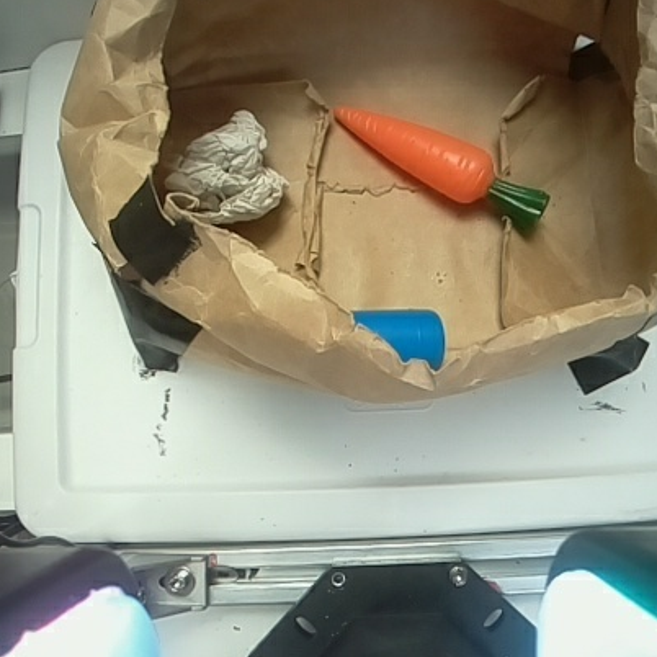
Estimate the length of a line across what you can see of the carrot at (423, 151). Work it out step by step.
Actual span ≈ 12.4 cm
Edge pixels: (338, 109), (541, 211)
Span in the image = √((541 - 338)² + (211 - 109)²) = 227 px
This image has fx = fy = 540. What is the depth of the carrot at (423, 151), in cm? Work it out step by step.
Distance = focal length × actual span / span in the image = 540 × 12.4 / 227 = 29.5 cm
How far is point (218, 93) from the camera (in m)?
0.30
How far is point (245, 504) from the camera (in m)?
0.28
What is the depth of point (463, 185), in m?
0.28
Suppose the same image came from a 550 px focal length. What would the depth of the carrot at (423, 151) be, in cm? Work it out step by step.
Distance = focal length × actual span / span in the image = 550 × 12.4 / 227 = 30.0 cm
